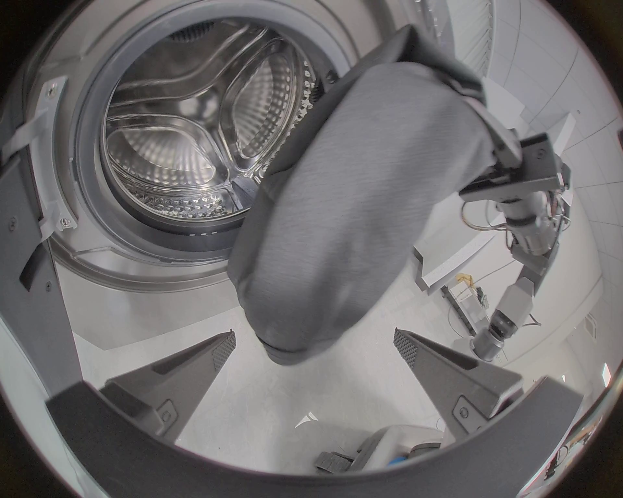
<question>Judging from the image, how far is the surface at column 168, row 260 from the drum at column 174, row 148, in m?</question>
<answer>roughly 0.299 meters</answer>
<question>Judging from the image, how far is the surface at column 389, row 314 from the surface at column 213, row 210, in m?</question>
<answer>roughly 1.087 meters</answer>
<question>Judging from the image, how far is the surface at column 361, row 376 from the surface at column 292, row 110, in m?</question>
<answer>roughly 0.968 meters</answer>
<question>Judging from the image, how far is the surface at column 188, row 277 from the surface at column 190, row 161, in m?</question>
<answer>roughly 0.304 meters</answer>
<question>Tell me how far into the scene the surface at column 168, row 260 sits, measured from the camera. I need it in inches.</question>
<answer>roughly 7.1 inches</answer>
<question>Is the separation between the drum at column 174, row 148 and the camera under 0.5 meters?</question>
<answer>yes</answer>
